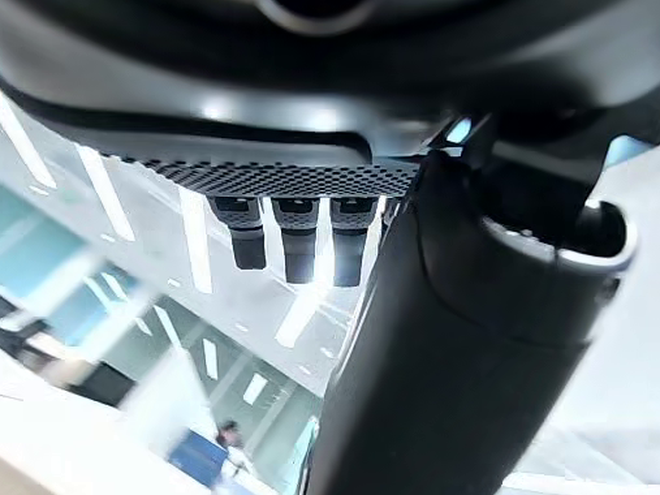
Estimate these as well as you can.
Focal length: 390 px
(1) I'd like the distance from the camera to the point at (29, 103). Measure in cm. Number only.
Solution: 6
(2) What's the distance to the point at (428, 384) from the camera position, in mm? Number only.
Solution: 63
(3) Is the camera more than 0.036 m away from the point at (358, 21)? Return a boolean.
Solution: true
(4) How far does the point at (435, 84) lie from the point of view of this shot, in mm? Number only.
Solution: 52
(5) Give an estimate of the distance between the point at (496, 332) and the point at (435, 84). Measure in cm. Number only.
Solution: 4
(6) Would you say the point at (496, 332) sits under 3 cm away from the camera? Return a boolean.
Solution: false
